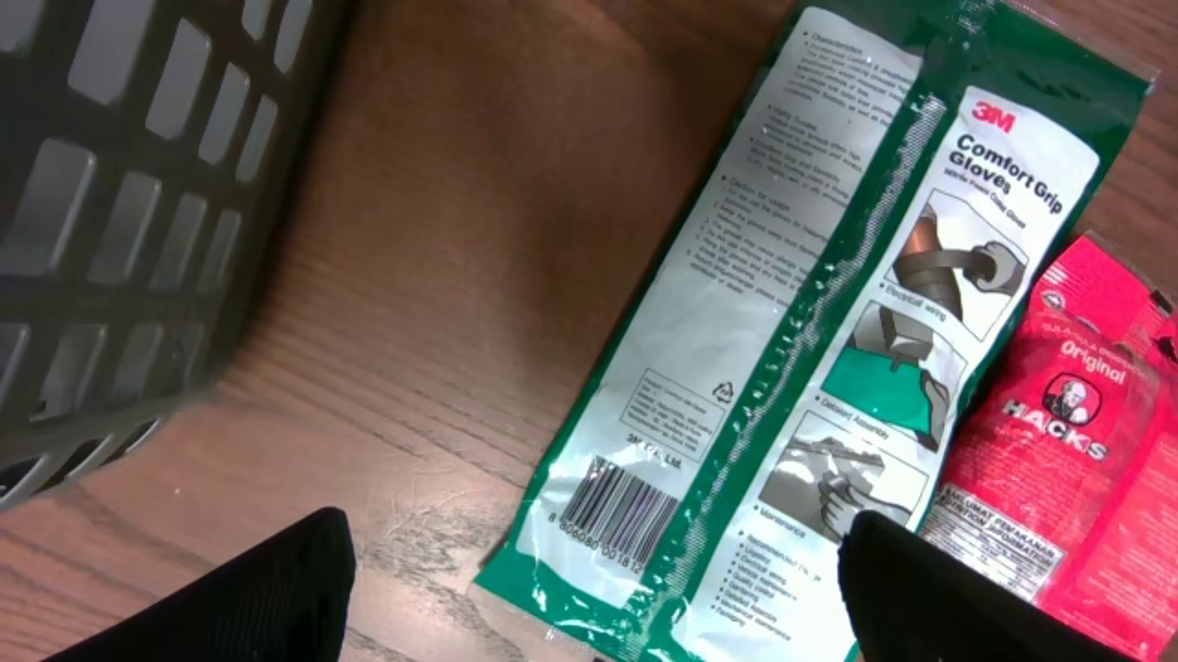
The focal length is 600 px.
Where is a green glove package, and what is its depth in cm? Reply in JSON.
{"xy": [930, 129], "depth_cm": 22.5}
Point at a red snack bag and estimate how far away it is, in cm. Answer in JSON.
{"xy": [1053, 515], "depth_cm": 20.9}
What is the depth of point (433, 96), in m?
0.24
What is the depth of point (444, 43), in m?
0.24
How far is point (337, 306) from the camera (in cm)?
23.6
